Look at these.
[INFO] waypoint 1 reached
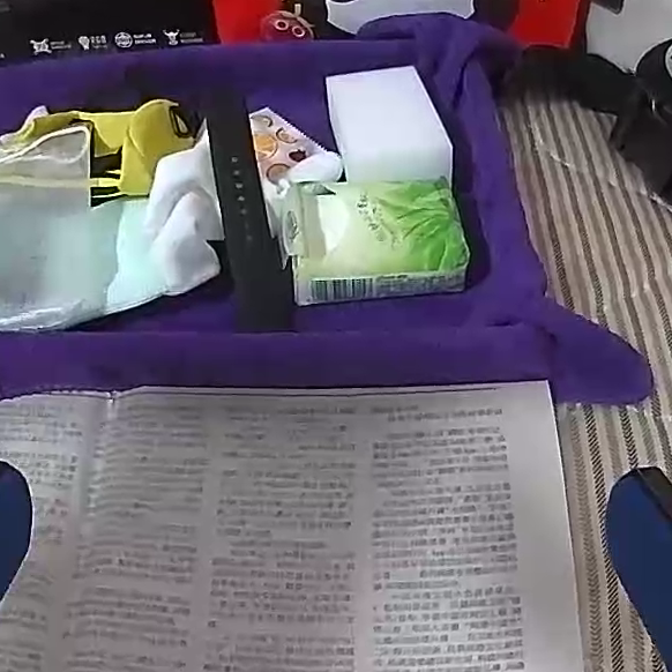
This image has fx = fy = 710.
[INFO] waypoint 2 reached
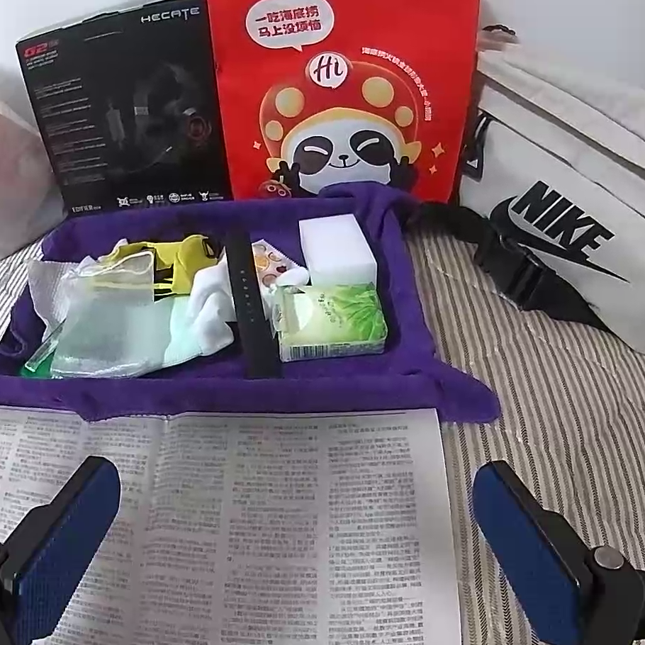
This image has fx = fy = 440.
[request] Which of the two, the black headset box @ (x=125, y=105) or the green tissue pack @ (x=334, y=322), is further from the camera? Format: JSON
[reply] {"estimate": "black headset box"}
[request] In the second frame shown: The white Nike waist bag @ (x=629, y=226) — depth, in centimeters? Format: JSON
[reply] {"estimate_cm": 25.7}
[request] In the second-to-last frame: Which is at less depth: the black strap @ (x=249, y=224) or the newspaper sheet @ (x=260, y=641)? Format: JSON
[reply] {"estimate": "newspaper sheet"}
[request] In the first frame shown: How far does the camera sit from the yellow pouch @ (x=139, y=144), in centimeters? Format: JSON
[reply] {"estimate_cm": 32.6}
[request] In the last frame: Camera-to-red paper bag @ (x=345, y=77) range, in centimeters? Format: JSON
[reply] {"estimate_cm": 32.6}
